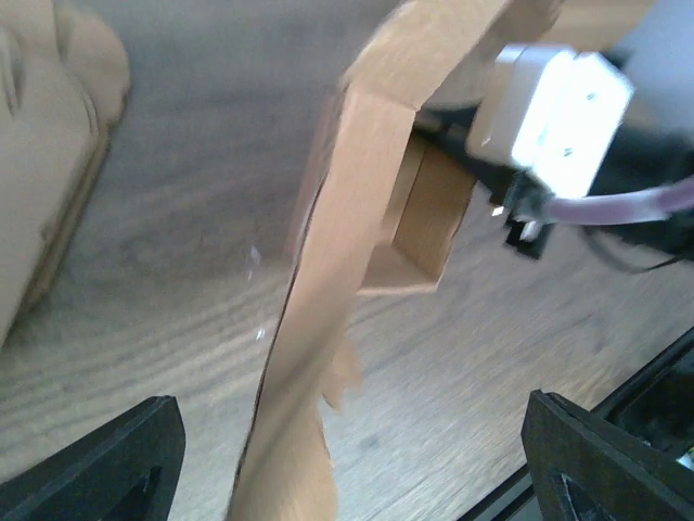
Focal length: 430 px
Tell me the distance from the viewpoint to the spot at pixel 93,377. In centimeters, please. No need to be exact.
28 centimeters

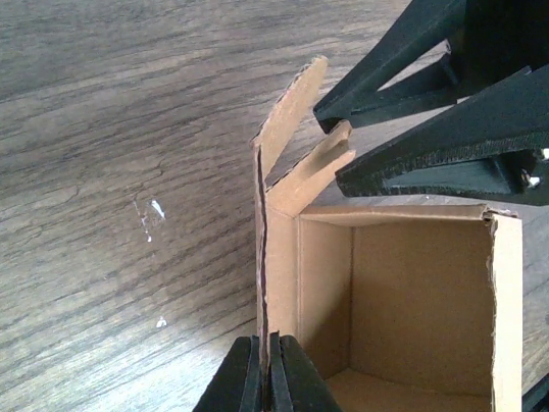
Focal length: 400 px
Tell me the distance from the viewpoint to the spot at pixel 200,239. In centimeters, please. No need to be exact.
23 centimeters

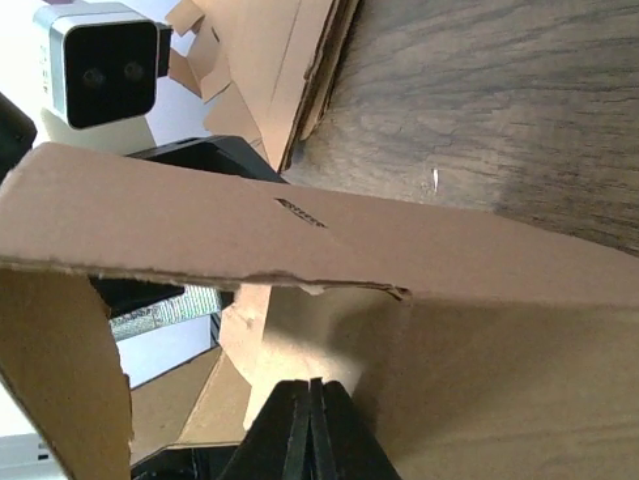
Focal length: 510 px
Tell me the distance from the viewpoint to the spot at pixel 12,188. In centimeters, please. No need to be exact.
8 centimeters

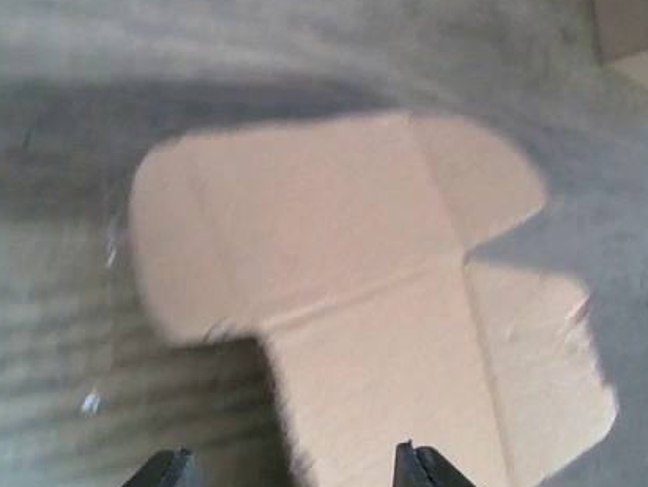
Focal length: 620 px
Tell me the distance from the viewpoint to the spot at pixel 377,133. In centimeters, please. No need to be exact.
23 centimeters

